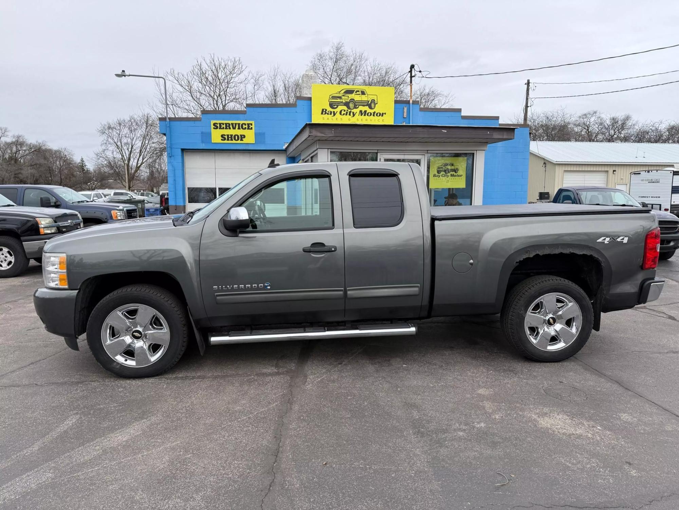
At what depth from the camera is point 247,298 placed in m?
4.15

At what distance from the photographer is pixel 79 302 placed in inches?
161

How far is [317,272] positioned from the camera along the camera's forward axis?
4.17m

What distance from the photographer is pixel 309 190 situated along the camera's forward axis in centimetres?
435

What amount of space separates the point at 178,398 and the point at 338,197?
224 cm

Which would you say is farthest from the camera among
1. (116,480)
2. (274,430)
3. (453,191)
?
(453,191)

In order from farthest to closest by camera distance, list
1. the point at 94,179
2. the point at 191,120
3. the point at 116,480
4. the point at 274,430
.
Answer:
the point at 94,179
the point at 191,120
the point at 274,430
the point at 116,480

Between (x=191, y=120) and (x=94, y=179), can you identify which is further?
(x=94, y=179)

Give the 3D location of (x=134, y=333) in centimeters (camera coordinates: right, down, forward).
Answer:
(-186, 71, 416)

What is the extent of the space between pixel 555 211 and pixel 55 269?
15.3 feet

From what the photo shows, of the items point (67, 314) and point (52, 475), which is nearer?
point (52, 475)

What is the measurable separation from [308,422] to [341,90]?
13667 millimetres

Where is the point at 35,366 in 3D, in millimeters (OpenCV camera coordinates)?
(-3082, 1126, 4648)

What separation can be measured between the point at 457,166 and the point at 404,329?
8218mm

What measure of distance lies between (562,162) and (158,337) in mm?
30005

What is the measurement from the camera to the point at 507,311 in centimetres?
454

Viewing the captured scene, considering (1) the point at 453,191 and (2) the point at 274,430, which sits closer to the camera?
(2) the point at 274,430

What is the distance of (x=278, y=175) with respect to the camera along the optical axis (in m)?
4.30

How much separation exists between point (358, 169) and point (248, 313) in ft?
5.62

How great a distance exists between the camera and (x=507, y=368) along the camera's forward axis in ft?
14.7

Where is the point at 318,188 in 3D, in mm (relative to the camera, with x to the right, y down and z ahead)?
(-201, -629, 4352)

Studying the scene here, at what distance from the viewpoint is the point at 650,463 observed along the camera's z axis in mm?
2865

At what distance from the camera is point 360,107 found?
15.4 meters
